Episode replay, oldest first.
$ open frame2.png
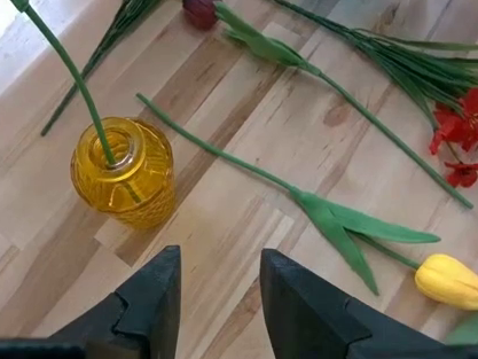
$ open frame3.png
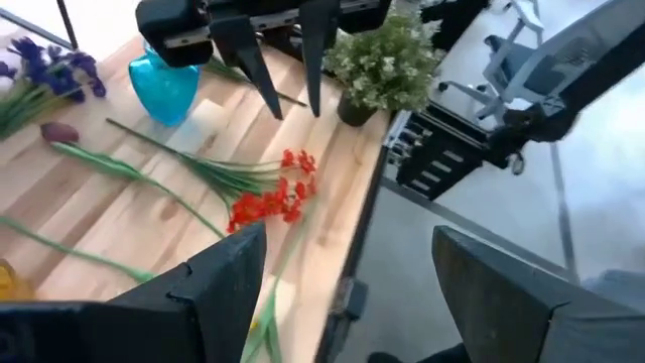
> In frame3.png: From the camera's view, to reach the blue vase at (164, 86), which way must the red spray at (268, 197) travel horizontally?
left
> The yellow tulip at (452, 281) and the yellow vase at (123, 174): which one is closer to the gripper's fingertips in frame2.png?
the yellow vase
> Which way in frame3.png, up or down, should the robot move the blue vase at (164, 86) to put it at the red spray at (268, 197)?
down
